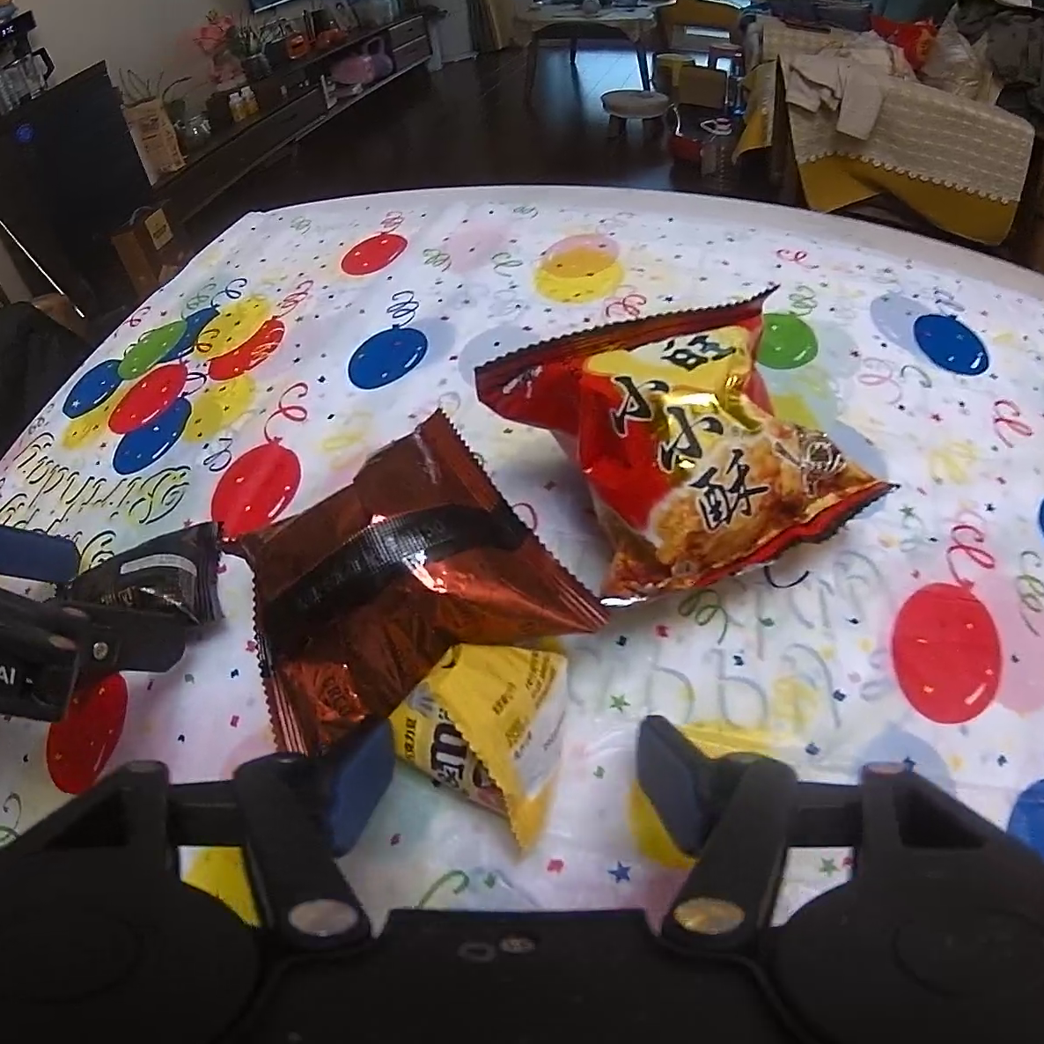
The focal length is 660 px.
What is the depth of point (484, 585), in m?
0.165
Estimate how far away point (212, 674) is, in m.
0.204
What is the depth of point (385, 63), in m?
2.735
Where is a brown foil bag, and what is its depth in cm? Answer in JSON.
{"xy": [413, 562], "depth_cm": 16.4}
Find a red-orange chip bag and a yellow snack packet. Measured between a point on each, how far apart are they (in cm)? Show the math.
Red-orange chip bag: at (707, 487), depth ≈ 16.5 cm
Yellow snack packet: at (481, 724), depth ≈ 14.2 cm
Difference across the image ≈ 8.0 cm
Depth difference = 16.5 − 14.2 = 2.3 cm
Total distance = √(difference across the image² + depth difference²) = √(8.0² + 2.3²) = 8.3 cm
